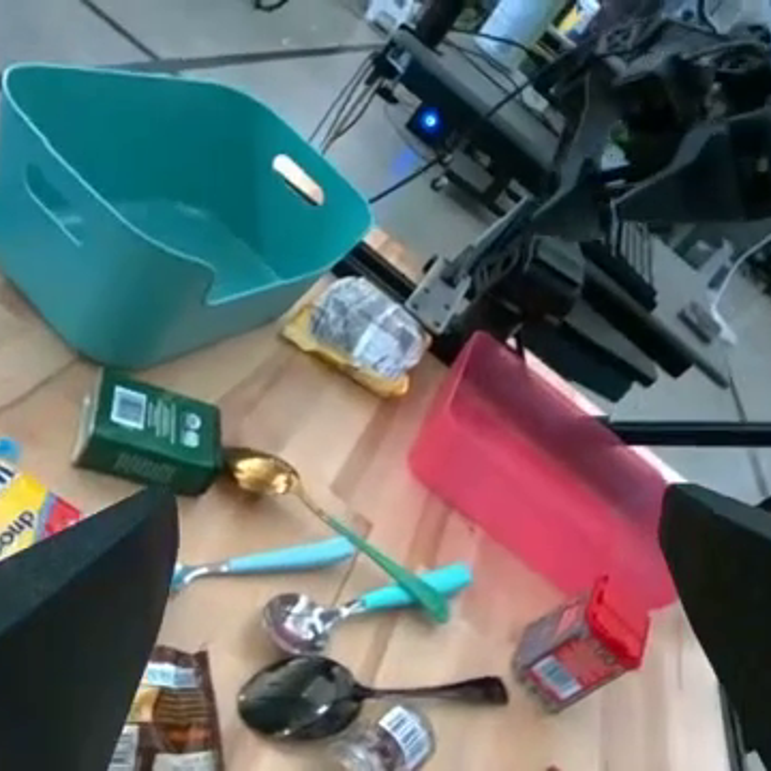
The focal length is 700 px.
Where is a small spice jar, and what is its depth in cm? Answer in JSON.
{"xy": [380, 737], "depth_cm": 35.3}
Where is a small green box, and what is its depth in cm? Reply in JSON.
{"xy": [150, 429], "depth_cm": 41.2}
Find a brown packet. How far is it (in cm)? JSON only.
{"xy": [170, 737], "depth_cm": 30.7}
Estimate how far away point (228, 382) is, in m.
0.529
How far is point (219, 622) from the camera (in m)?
0.388
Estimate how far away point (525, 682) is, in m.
0.491
